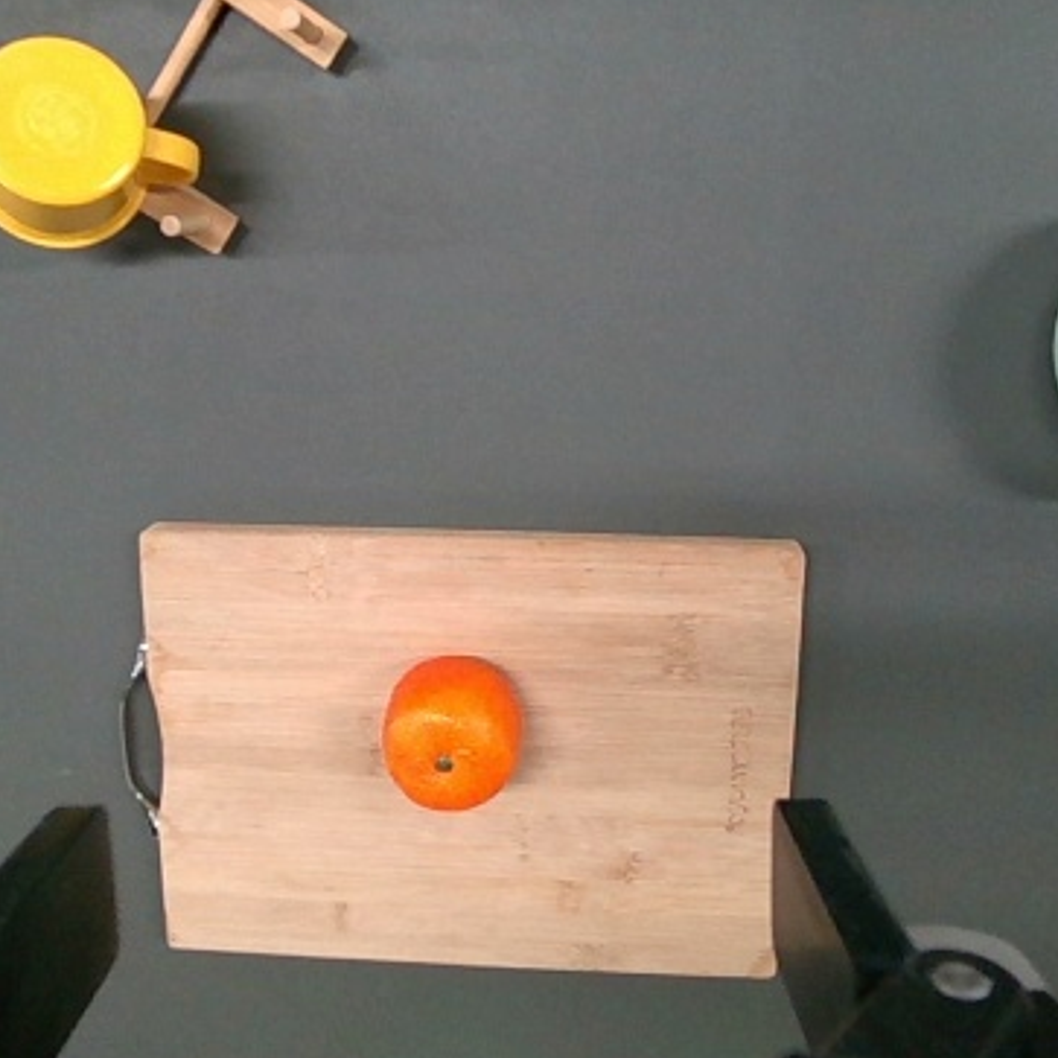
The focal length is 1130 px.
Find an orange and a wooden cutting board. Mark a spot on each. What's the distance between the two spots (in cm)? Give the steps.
Orange: pixel (456, 715), depth ≈ 52.1 cm
Wooden cutting board: pixel (648, 654), depth ≈ 56.3 cm
Difference in the image plane ≈ 9.6 cm
Depth difference = 56.3 - 52.1 = 4.2 cm
Distance = √(difference in the image plane² + depth difference²) = √(9.6² + 4.2²) = 10.5 cm
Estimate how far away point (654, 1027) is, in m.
0.618
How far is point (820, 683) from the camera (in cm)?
57.4
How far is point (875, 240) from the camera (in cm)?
53.0
